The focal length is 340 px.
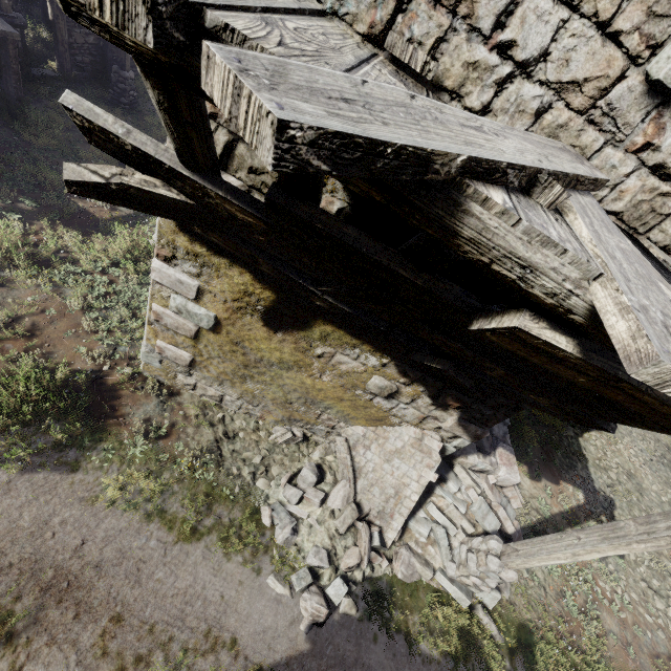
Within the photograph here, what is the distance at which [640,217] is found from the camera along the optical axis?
317cm

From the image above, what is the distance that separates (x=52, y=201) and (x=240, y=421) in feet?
26.0

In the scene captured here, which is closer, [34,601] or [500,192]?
[500,192]

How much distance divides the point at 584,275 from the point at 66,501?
264 inches

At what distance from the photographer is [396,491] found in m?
6.21

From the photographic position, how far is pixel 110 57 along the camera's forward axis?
13.6 meters

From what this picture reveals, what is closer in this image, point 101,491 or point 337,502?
point 101,491

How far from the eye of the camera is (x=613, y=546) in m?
4.50

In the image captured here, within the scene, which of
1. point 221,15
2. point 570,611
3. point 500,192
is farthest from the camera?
point 570,611

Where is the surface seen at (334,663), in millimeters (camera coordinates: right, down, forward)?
(-8, 4799, 4914)

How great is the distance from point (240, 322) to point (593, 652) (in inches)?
362

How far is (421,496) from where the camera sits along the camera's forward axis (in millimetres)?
6750

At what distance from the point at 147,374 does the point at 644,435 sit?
16852 millimetres

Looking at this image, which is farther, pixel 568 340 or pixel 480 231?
pixel 568 340

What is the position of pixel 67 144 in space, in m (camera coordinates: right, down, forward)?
(-8.48, -6.06, 10.62)

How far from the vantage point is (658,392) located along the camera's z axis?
2.13 meters

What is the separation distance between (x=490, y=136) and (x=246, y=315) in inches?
158

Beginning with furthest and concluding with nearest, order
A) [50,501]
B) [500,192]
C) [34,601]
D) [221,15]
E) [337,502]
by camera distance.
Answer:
[337,502] → [50,501] → [34,601] → [500,192] → [221,15]

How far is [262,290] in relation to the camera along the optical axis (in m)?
4.66

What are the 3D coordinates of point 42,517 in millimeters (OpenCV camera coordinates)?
(-4122, 2558, 4719)

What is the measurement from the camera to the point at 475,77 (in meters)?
2.73

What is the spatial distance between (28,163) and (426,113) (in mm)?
12700

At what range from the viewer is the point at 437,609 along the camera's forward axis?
5.84 meters
